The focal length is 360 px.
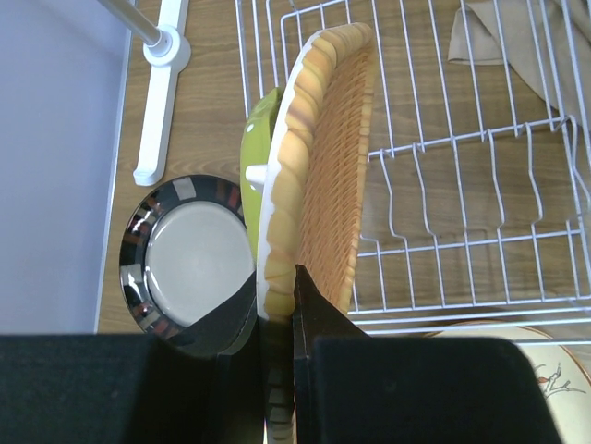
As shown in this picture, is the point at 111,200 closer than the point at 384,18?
No

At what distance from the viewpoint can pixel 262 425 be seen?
0.109m

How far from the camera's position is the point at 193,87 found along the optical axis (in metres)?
0.490

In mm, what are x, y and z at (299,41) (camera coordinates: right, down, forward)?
(2, -230, 448)

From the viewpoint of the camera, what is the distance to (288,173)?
95 millimetres

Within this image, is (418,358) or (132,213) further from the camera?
(132,213)

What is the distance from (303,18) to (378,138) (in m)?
0.181

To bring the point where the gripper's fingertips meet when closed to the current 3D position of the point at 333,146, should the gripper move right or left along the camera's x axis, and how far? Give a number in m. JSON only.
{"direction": "right", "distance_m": 0.024}

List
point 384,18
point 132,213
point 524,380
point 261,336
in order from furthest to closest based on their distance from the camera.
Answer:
point 132,213 > point 384,18 > point 261,336 > point 524,380

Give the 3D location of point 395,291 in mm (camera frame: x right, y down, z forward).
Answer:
(108, 72, 400)

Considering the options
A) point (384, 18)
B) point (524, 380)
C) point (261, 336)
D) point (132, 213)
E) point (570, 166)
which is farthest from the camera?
point (132, 213)

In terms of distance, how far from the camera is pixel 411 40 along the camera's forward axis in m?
0.410

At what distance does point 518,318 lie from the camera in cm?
36.9

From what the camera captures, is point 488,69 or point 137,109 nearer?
point 488,69

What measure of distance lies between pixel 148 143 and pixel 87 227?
0.551 feet

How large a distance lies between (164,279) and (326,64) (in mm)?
424

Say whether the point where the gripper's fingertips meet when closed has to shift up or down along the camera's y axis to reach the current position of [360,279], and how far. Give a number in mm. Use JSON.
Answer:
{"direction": "down", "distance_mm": 42}

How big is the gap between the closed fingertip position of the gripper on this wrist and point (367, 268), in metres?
0.275

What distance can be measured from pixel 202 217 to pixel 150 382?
0.437 m

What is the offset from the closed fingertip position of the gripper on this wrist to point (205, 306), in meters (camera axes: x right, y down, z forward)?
(-0.110, 0.082, 0.306)

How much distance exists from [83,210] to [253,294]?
0.517 m

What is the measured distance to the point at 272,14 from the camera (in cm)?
46.3

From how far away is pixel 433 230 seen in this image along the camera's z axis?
39.4 centimetres

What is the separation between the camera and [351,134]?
0.199m

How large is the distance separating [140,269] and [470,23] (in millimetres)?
490

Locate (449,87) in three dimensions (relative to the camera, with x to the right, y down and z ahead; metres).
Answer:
(0.167, -0.153, 0.397)

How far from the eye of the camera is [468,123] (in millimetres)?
390
